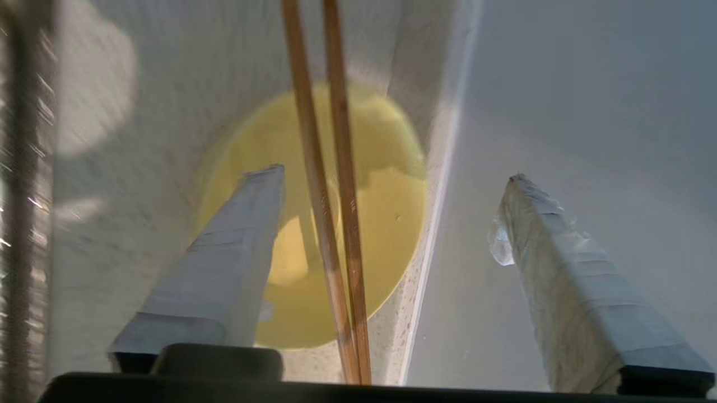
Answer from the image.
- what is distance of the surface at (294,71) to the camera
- 7.7 in.
